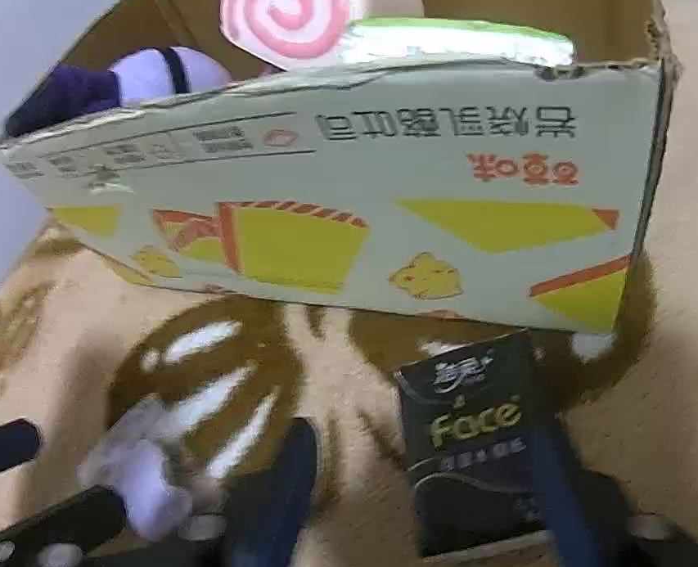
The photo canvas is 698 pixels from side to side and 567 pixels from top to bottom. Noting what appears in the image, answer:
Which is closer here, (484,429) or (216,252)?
(484,429)

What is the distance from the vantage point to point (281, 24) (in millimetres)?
179

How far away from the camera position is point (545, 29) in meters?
0.202

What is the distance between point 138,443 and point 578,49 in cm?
26.9

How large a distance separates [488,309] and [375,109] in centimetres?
9.0

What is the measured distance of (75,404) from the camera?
0.241m

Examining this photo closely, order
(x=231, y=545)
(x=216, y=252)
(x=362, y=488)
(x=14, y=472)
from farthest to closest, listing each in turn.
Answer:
1. (x=14, y=472)
2. (x=216, y=252)
3. (x=362, y=488)
4. (x=231, y=545)

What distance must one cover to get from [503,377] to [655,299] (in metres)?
0.071

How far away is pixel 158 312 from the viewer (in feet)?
0.818

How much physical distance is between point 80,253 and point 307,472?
28.3cm

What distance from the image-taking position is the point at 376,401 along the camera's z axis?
0.182 m

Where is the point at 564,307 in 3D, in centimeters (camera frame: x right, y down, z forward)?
(6.9, 0.7, 15.1)

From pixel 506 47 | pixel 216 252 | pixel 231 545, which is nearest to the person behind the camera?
pixel 231 545

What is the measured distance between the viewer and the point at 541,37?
0.097m

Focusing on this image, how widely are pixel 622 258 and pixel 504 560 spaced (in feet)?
0.324

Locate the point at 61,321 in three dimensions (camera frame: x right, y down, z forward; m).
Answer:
(-0.184, 0.022, 0.283)

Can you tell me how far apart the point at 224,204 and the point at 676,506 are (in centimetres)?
17.2

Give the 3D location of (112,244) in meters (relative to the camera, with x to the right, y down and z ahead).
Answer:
(-0.110, -0.019, 0.215)

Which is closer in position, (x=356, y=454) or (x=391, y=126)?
(x=391, y=126)

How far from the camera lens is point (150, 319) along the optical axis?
24.9 cm

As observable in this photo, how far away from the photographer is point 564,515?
0.258ft

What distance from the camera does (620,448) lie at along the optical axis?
0.139 meters

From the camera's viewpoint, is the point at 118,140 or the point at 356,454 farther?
the point at 356,454
